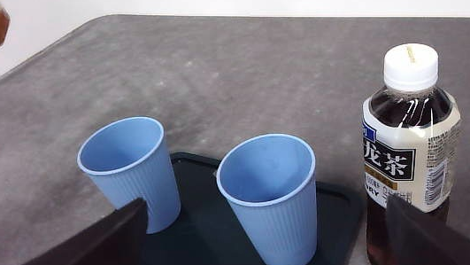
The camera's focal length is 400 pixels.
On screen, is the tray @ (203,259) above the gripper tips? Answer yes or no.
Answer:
no
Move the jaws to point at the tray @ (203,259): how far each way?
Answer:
6.3 cm left, 20.3 cm down
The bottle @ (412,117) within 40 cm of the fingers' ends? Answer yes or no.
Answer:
yes
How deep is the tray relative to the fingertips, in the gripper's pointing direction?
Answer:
~21.1 cm
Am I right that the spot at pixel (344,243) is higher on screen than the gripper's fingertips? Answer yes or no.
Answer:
no
